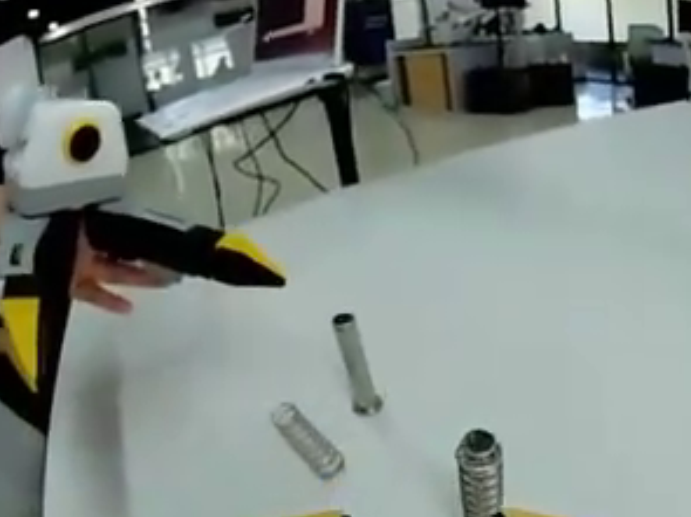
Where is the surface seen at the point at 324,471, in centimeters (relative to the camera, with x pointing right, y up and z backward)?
(-1.2, -10.0, -22.0)

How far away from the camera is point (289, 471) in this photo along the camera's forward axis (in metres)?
0.228

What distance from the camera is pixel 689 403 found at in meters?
0.196

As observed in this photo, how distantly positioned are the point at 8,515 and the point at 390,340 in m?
0.272

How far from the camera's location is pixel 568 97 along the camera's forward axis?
448.6 cm

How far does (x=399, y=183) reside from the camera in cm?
62.8

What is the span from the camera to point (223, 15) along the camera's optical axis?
15.598 ft

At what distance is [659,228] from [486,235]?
160 millimetres

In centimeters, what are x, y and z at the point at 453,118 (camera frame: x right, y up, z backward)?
(101.0, 137.2, -458.4)

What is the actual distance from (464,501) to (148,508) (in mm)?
162

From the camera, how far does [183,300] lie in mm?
443

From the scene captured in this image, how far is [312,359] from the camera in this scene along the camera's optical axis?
0.313m

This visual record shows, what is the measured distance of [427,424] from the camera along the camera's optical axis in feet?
0.774

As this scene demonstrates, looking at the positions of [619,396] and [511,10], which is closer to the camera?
[619,396]

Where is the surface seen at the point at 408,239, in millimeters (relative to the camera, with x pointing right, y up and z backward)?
(58, 18, -453)

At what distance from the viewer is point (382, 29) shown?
5095 mm

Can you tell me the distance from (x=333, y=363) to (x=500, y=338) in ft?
0.340

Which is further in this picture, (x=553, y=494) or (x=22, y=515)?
(x=22, y=515)

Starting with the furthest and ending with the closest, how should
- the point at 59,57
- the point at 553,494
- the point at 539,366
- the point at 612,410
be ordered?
the point at 59,57 > the point at 539,366 > the point at 612,410 > the point at 553,494

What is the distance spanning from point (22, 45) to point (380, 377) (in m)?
5.632

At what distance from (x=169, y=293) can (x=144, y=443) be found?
0.707 ft

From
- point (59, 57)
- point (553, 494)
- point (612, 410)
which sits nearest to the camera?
point (553, 494)
